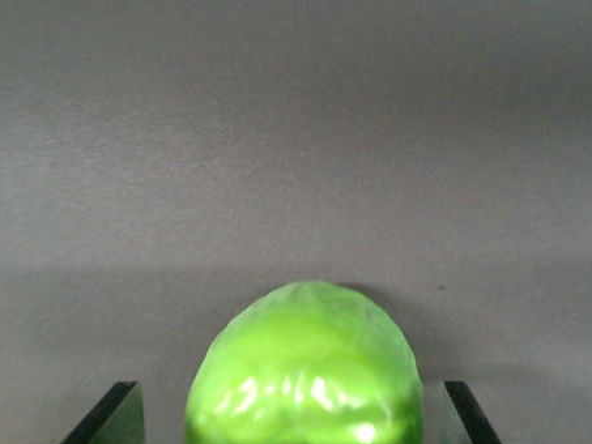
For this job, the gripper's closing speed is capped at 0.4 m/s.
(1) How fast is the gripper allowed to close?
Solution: At most 0.4 m/s
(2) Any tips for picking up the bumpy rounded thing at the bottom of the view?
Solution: Close on it slowly and firmly, because its glossy skin could be slippery.
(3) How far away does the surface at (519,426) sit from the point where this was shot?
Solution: 17.9 cm.
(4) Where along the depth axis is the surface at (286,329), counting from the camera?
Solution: 13.4 cm.
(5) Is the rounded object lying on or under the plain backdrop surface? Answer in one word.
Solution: On
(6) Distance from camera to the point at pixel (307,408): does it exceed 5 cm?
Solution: Yes.
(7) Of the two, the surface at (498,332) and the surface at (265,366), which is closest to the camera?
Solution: The surface at (265,366).
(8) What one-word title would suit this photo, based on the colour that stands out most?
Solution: Green
